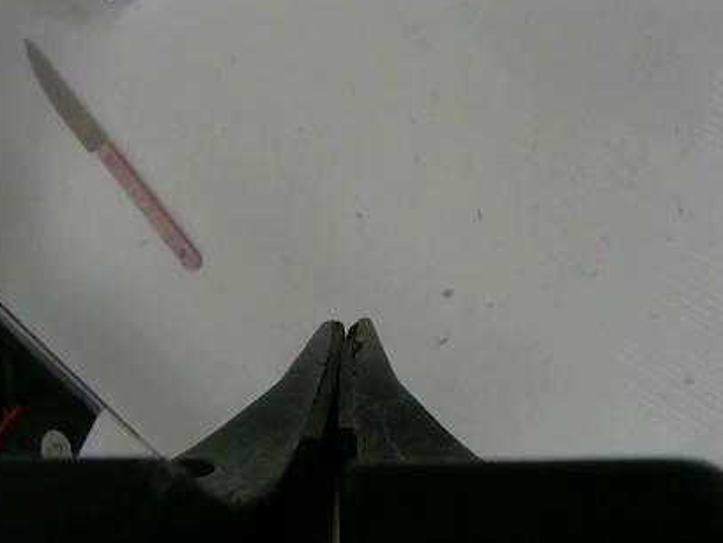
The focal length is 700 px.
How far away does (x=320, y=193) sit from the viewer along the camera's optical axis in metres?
0.418

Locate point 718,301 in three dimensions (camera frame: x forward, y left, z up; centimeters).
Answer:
(32.7, -16.9, -1.4)

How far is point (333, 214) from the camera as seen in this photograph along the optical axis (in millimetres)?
415

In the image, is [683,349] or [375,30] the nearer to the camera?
[683,349]

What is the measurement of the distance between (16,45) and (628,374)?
489 mm

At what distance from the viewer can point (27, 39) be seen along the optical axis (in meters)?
0.522

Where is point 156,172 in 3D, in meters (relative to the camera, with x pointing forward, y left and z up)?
(0.472, 0.139, 0.067)

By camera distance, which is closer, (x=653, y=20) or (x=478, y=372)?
(x=653, y=20)

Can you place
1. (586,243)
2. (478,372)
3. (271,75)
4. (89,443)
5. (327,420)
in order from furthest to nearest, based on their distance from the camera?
(89,443) > (271,75) > (478,372) > (586,243) > (327,420)

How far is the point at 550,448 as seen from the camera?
0.366 m

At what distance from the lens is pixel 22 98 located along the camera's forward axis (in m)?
0.527

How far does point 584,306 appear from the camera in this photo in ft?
1.162

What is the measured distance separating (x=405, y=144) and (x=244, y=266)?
0.131m

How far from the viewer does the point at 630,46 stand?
33.8 cm

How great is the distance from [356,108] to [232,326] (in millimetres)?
159

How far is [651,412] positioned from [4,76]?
1.672 ft

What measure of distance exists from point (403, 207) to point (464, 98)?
69 millimetres

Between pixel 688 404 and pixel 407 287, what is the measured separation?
0.155m

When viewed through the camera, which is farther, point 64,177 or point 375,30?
point 64,177

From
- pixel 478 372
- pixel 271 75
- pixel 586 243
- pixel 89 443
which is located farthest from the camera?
pixel 89 443

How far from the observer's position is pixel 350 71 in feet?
1.328

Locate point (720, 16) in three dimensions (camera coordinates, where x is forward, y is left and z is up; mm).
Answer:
(319, -169, 120)

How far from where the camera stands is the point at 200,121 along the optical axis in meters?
0.454
